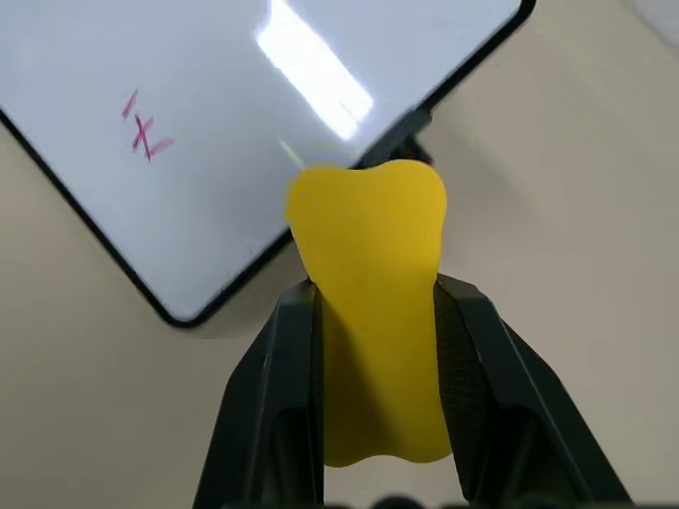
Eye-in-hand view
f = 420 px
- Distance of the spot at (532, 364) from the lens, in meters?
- 0.066 meters
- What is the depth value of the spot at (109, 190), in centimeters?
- 19.4 centimeters
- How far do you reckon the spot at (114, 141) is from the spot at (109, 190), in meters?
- 0.023 meters
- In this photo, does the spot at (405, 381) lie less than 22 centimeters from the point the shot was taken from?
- Yes
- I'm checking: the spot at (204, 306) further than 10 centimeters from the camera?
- Yes
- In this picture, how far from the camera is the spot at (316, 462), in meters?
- 0.066 meters
